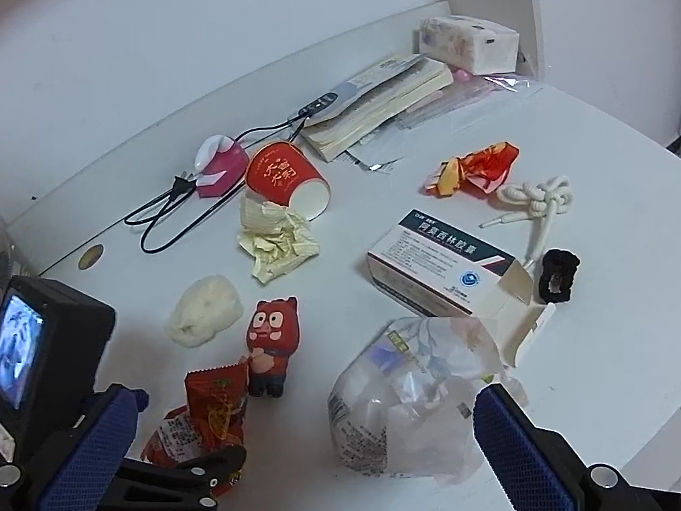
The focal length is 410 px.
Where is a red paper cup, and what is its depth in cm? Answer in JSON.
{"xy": [281, 174], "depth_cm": 41.4}
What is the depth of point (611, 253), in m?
0.280
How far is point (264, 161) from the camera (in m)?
0.432
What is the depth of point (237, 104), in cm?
54.6
